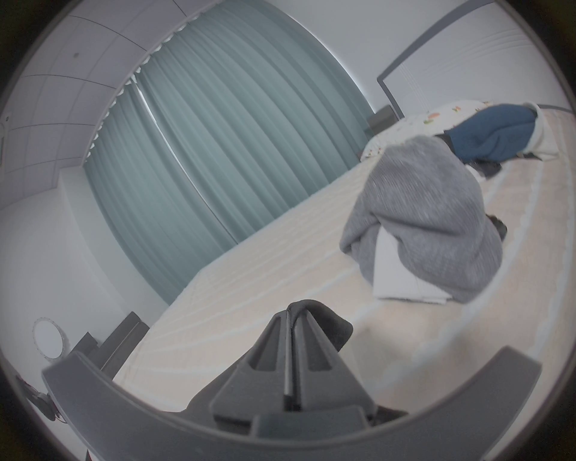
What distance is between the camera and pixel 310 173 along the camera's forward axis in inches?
48.58

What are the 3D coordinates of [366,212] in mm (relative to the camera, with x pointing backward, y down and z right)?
(-213, -27, 116)

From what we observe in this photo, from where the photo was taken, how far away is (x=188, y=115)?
104.1 centimetres

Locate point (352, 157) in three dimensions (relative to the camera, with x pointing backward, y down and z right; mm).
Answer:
(-1231, -645, 576)

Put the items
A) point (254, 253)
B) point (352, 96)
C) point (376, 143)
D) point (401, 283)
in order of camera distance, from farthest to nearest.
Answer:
point (352, 96) > point (376, 143) > point (254, 253) > point (401, 283)

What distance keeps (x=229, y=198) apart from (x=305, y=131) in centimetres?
85.6

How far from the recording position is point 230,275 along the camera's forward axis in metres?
0.578

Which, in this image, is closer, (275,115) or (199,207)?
(275,115)

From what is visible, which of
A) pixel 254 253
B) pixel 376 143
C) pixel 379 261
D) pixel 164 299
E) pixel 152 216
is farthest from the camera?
pixel 164 299

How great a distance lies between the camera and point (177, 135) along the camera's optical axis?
3.595 feet

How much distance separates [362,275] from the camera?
193 mm

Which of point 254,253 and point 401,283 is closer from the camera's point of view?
point 401,283

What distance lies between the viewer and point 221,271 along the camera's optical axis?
0.721 m

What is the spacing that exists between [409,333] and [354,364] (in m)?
0.059

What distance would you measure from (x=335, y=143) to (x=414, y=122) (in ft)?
2.615

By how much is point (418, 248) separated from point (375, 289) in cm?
6.5

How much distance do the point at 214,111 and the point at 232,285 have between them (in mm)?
1390

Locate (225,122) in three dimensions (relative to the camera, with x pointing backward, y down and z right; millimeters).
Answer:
(-1081, -897, -515)

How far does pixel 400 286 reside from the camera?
12.5 centimetres

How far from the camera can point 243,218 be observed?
1360 mm

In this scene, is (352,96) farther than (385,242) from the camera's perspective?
Yes

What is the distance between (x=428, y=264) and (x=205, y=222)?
1576mm

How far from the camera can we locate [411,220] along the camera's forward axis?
12.6 centimetres
